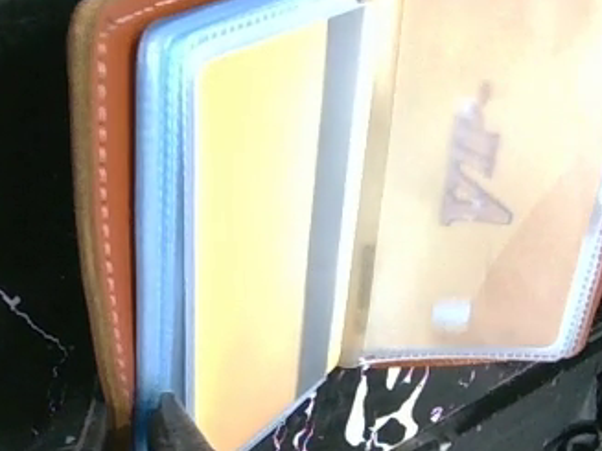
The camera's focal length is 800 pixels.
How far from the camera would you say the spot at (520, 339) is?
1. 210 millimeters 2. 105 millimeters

1

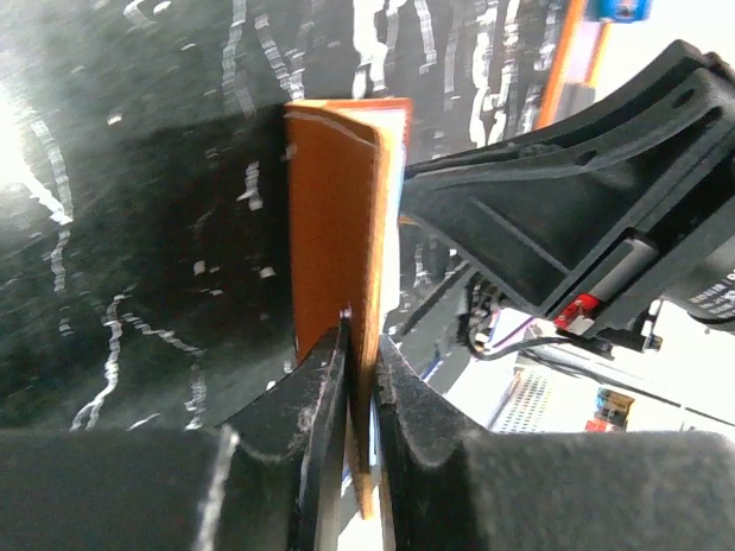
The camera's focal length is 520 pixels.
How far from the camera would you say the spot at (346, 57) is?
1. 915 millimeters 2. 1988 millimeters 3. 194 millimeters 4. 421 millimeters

3

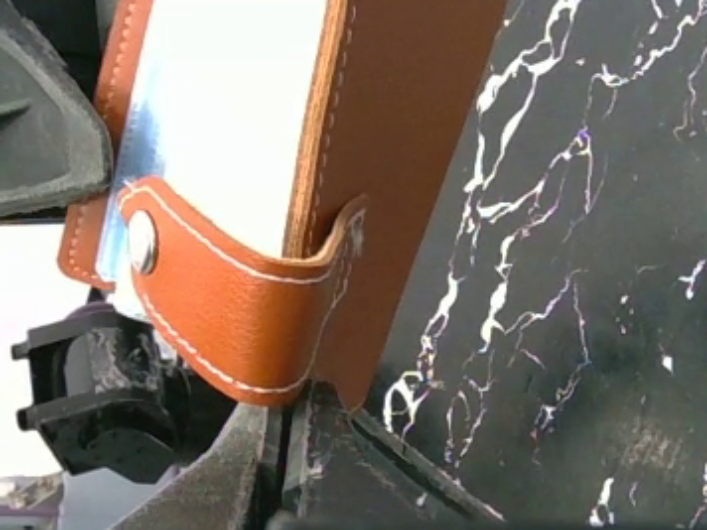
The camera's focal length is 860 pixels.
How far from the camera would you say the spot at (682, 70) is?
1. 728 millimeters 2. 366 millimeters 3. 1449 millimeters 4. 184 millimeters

2

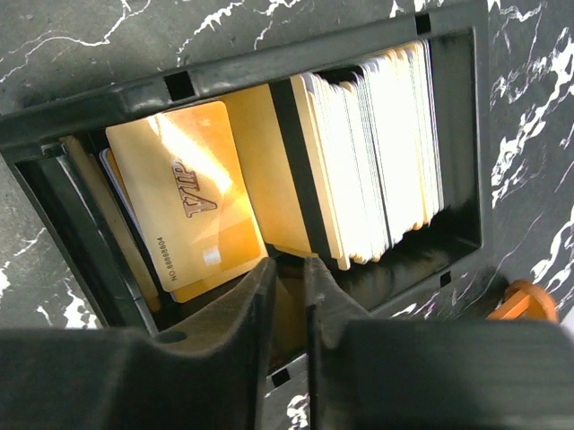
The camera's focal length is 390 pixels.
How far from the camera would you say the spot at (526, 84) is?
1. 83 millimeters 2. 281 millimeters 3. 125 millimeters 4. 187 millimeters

2

